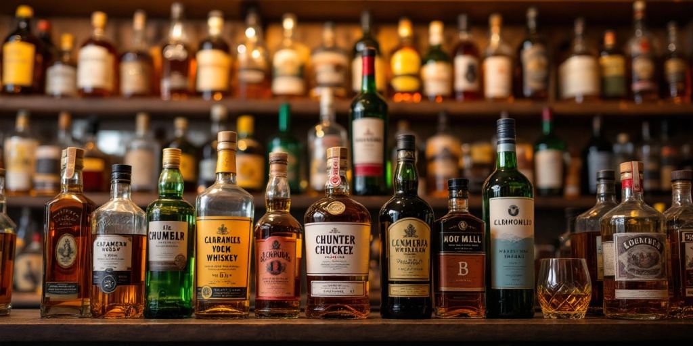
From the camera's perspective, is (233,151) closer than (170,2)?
Yes

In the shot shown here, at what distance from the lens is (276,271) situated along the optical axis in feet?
3.65

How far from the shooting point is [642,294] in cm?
111

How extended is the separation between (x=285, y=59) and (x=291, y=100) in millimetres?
151

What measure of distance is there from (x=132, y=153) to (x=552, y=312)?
62.2 inches

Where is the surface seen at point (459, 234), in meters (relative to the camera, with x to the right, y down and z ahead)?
(0.18, 0.10, 1.12)

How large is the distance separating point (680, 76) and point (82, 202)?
6.49 ft

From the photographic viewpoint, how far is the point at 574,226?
50.4 inches

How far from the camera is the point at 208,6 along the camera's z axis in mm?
2473

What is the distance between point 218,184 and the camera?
116 centimetres

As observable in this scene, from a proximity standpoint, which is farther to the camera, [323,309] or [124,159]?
[124,159]

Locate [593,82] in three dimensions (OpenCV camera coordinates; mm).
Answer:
(793, -292, 2326)

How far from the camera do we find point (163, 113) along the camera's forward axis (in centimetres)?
239

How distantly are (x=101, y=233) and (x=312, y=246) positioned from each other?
0.33 meters

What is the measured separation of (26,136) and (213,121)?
602 mm

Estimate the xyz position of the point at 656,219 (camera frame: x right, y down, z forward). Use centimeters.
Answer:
(48, 7, 112)

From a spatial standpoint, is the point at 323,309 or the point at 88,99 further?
the point at 88,99

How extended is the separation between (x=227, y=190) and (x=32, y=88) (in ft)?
4.94

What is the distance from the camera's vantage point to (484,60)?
7.77ft

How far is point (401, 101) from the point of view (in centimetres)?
229

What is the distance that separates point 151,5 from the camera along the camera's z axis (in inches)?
97.0
